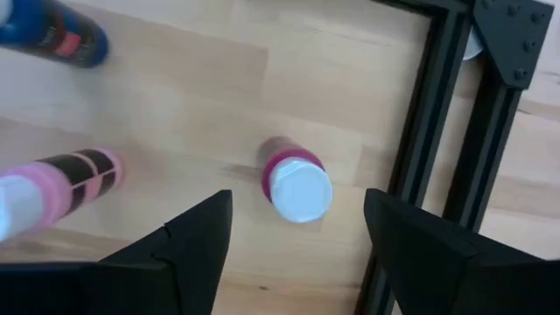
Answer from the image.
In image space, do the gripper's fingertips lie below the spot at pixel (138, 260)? no
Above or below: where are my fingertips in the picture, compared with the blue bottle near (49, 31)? below
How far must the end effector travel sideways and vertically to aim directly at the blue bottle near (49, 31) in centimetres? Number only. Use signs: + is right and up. (-12.4, 6.4)
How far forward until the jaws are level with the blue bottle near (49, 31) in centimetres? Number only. 5.6
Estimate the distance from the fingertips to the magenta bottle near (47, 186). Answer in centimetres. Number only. 12.4
